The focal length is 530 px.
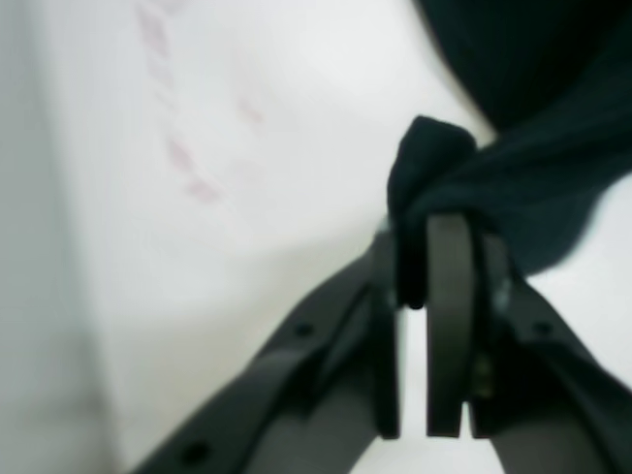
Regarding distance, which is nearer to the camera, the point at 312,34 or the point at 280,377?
the point at 280,377

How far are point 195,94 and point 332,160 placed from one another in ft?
0.517

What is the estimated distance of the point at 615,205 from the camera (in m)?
0.208

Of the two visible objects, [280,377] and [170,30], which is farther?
[170,30]

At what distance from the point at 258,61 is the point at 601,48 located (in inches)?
9.33

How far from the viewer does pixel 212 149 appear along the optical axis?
0.418 metres

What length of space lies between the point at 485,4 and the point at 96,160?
410 millimetres

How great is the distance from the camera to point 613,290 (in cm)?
20.7

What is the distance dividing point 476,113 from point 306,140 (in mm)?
126

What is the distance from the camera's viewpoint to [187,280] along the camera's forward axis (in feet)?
1.439

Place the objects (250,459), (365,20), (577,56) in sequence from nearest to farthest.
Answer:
(250,459) → (577,56) → (365,20)

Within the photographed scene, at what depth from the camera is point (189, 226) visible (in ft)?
1.437

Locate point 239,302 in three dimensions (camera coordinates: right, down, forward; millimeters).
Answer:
(-51, 47, 390)

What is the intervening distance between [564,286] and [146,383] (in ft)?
1.230

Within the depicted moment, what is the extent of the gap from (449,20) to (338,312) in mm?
217

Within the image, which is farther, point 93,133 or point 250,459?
point 93,133

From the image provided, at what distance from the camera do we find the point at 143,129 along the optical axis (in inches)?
19.31

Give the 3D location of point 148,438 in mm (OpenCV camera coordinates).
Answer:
(-139, 174, 480)

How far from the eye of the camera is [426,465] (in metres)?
0.270

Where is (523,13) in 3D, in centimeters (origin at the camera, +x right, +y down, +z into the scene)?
(9.4, -10.2, 23.1)

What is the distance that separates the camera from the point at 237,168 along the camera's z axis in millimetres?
397

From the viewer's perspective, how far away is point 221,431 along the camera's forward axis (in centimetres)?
6.6

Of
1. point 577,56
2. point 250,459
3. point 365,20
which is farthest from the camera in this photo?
point 365,20
